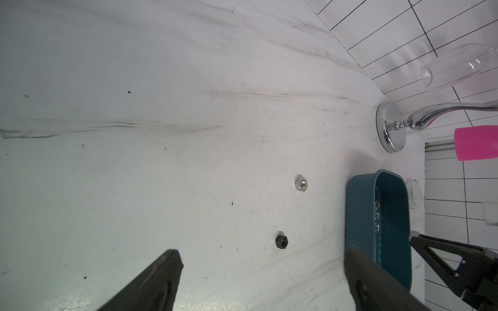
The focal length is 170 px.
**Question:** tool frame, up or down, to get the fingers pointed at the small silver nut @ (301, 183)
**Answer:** It's down.

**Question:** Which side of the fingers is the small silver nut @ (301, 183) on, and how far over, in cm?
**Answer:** 8.8 centimeters right or so.

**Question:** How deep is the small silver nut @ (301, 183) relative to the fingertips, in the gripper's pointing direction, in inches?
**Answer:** 8.1 inches from the fingertips.

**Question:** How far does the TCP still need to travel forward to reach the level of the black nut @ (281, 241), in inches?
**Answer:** Close to 5.2 inches.

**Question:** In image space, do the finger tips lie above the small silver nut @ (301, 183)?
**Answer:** No.

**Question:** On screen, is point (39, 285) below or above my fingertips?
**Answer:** In the frame, point (39, 285) is below the fingertips.

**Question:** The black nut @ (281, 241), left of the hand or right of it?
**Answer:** Going by the photo, right.

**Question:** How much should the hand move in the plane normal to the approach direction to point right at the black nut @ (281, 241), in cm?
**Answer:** Move the gripper 4.3 centimeters right and 15.5 centimeters down.

